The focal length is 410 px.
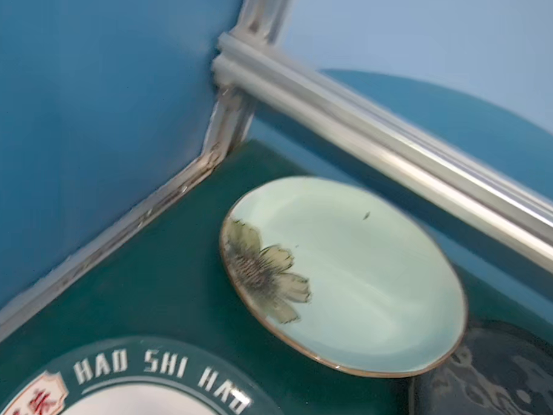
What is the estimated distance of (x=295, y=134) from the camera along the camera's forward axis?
0.454 meters

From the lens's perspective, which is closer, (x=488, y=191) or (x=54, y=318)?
(x=54, y=318)

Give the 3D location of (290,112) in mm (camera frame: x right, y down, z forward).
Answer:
(5, -76, 413)

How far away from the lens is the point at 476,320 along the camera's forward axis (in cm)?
38.9

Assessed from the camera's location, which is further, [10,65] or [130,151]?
[130,151]

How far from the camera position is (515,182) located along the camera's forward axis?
1.286 feet

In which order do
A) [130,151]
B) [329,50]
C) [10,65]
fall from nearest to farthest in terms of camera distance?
[10,65] → [130,151] → [329,50]

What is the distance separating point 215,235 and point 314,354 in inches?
5.11

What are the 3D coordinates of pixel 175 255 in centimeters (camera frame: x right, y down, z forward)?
(-8.3, 3.6, 32.9)

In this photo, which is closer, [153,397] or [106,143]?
[153,397]

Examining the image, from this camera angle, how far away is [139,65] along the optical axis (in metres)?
0.320

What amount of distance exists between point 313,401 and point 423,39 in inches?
10.99

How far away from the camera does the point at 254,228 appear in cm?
36.7

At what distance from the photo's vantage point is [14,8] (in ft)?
0.676

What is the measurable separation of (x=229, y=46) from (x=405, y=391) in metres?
0.307

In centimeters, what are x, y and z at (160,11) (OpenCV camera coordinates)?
(-8.8, -13.1, 31.9)

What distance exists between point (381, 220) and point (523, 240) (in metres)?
0.097

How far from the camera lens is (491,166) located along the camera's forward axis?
1.373 feet

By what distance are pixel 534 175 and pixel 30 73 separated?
38.3 centimetres

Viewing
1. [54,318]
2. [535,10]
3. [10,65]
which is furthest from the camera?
[535,10]

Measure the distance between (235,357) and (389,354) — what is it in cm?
11.1

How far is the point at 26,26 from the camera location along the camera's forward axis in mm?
217

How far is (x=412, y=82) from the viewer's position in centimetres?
41.8
